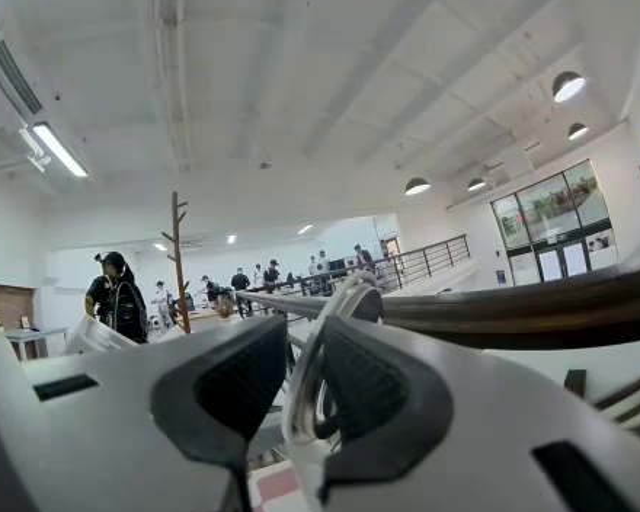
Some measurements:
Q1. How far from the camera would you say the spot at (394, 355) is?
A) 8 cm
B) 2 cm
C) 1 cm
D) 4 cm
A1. A) 8 cm

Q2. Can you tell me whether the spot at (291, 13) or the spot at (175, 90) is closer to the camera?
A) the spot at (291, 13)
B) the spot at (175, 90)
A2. A) the spot at (291, 13)

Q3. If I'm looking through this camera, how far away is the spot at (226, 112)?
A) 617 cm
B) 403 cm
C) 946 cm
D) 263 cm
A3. D) 263 cm

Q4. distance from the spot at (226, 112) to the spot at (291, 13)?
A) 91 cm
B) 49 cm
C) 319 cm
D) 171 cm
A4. D) 171 cm

